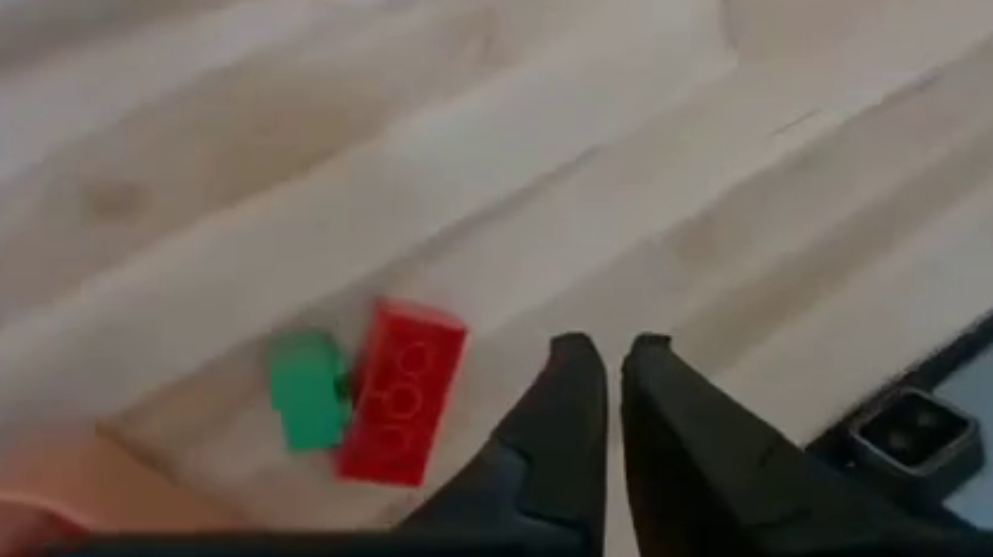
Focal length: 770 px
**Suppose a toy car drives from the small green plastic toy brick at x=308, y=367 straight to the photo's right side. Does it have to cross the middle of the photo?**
yes

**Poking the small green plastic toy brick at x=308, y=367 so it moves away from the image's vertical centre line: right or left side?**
right

